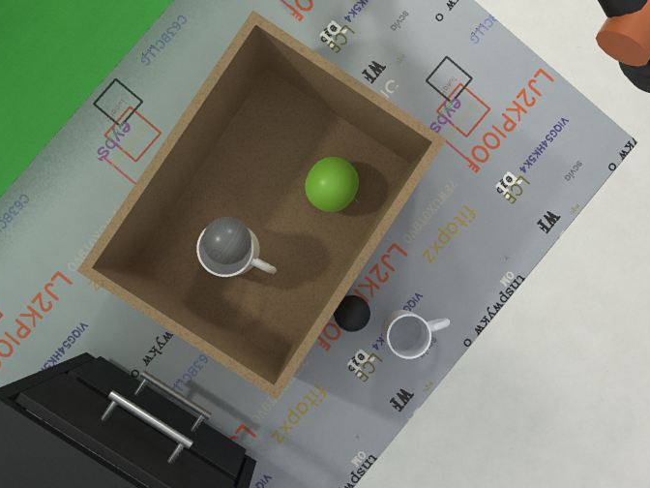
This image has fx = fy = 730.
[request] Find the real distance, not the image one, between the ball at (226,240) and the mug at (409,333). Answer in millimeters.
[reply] 347 millimeters
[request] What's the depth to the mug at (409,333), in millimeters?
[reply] 1159 millimeters
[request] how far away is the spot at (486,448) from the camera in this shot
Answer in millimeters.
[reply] 1869 millimeters
